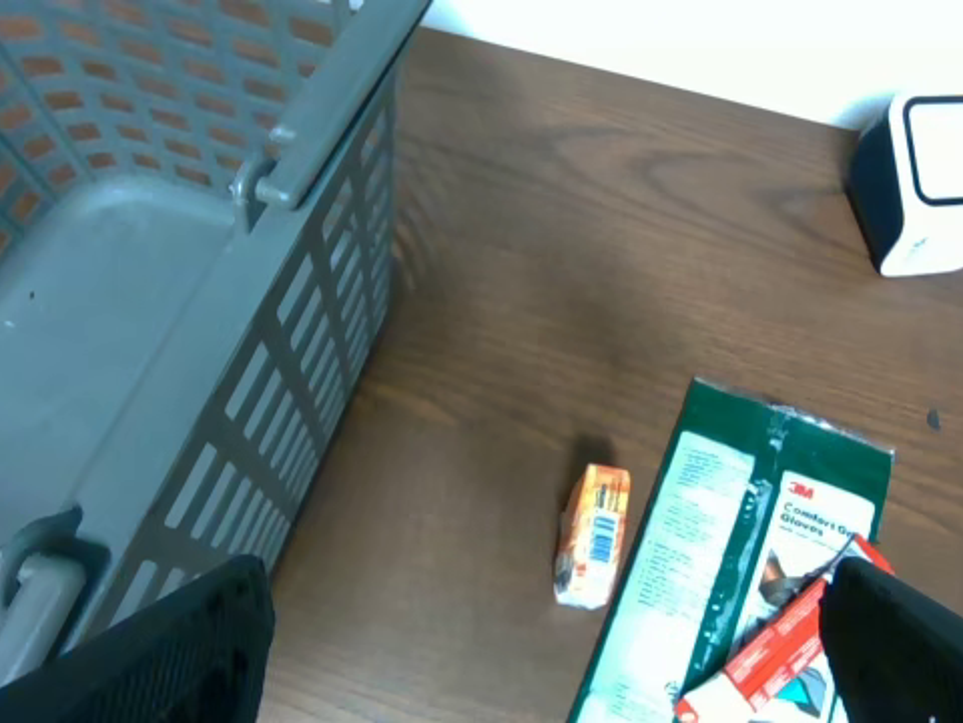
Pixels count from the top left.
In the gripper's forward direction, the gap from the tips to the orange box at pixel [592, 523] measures 216 mm.
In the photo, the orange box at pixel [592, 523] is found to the right of the gripper.
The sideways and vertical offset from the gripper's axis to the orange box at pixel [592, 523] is 30 mm to the right and 169 mm down.
